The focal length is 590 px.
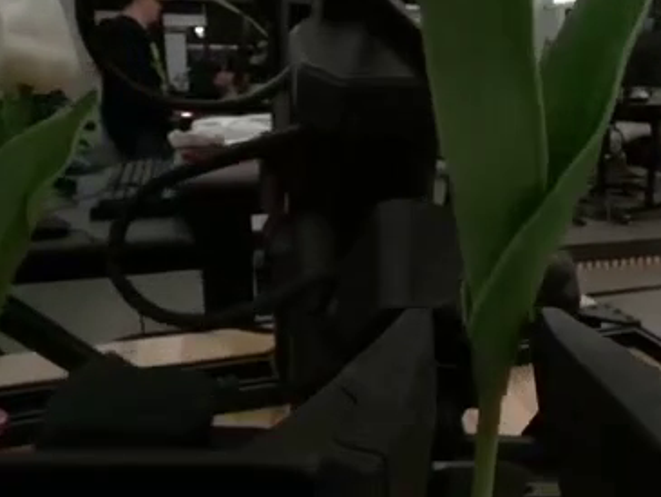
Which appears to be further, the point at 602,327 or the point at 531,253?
the point at 602,327

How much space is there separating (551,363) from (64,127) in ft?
0.708

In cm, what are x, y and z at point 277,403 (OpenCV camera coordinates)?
(-4.3, 13.7, 54.0)

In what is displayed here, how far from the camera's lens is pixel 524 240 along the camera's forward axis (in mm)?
94

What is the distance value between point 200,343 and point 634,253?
349.7 centimetres

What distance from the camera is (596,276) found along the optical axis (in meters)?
3.114

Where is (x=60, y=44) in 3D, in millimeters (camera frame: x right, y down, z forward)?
(-98, -76, 235)

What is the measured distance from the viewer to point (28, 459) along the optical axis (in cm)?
3.8

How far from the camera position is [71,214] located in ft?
3.149

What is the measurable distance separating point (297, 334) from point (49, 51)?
0.137m

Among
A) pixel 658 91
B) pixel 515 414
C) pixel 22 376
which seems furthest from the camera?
pixel 658 91

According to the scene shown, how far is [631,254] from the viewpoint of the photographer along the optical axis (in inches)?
135.21

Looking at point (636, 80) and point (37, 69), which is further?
point (636, 80)

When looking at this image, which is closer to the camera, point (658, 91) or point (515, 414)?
point (515, 414)

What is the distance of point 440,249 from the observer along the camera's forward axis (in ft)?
0.540

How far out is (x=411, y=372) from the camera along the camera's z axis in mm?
77

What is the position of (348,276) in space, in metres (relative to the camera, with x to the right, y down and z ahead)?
(0.007, 0.009, 0.192)

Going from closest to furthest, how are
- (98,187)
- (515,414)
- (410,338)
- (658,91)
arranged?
1. (410,338)
2. (515,414)
3. (98,187)
4. (658,91)

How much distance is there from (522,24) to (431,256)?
0.087m

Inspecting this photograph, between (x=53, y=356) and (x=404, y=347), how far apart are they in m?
0.477

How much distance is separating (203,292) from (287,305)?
0.696 metres

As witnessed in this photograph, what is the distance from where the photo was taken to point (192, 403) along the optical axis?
171mm

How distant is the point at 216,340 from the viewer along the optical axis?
65.1cm
